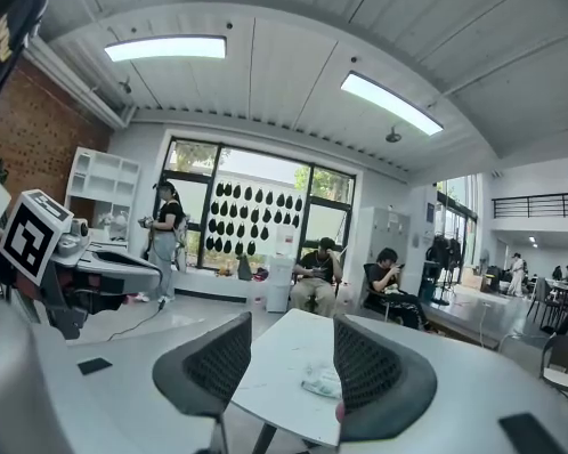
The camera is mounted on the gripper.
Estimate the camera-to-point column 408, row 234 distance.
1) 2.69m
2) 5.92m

1) 2.69m

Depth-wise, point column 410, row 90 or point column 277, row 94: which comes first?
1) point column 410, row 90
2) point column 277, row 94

1) point column 410, row 90

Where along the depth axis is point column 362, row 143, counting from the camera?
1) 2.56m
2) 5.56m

1) 2.56m

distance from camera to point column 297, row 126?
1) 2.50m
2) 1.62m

1) 2.50m

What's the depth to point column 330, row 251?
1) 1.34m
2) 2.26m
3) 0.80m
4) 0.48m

2) 2.26m

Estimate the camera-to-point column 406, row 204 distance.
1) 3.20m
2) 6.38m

1) 3.20m

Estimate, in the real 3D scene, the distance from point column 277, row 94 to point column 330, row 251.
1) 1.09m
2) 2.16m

2) 2.16m

